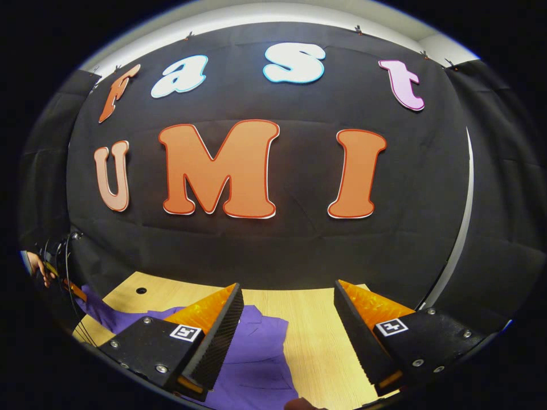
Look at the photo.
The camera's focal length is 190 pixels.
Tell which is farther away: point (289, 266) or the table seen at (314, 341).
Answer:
Point (289, 266).
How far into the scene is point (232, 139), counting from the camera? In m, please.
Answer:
Roughly 0.444 meters.
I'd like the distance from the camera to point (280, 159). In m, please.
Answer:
Roughly 0.465 meters.
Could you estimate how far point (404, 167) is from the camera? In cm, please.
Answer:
Roughly 47.0 centimeters.
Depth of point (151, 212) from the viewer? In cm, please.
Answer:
Roughly 53.1 centimeters.
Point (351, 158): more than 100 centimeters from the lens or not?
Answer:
No.
